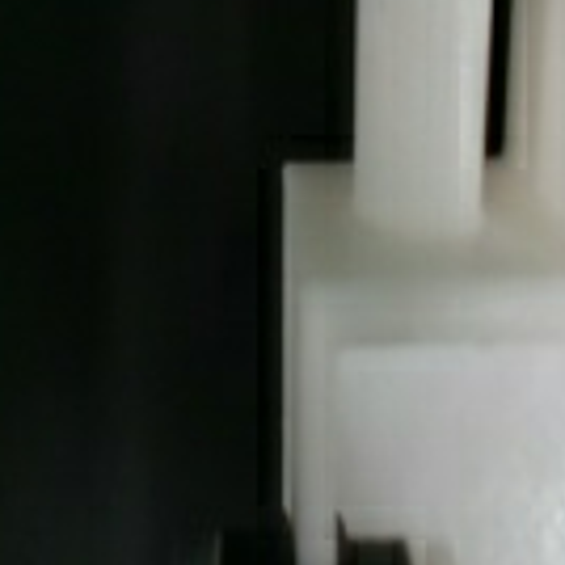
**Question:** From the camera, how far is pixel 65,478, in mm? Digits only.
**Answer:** 103

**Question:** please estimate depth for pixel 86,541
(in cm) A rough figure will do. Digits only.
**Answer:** 11

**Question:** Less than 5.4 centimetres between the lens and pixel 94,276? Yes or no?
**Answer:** No

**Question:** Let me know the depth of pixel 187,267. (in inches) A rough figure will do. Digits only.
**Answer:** 4

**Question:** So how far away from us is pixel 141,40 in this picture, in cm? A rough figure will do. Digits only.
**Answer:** 9

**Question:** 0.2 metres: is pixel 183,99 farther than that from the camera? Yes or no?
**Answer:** No

